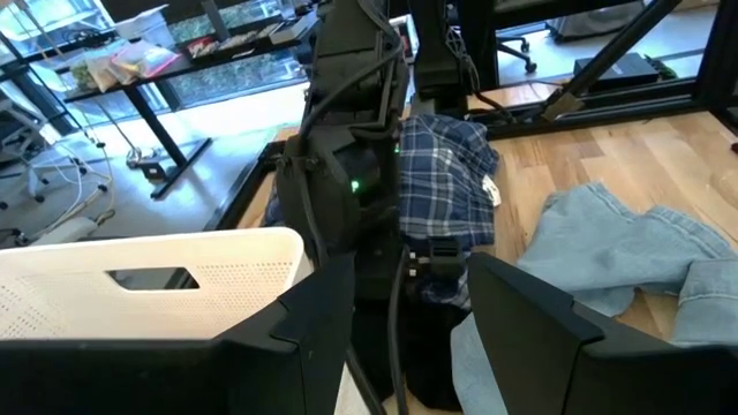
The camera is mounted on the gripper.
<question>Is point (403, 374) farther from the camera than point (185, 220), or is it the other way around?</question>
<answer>point (185, 220)</answer>
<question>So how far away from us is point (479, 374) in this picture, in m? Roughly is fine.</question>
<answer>~0.3 meters</answer>
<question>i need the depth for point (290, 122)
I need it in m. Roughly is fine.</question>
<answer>~3.2 meters</answer>
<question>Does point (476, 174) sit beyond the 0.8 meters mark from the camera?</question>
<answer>no</answer>
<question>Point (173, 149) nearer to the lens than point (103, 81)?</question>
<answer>no</answer>
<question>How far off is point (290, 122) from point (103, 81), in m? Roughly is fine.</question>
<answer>~1.3 meters</answer>
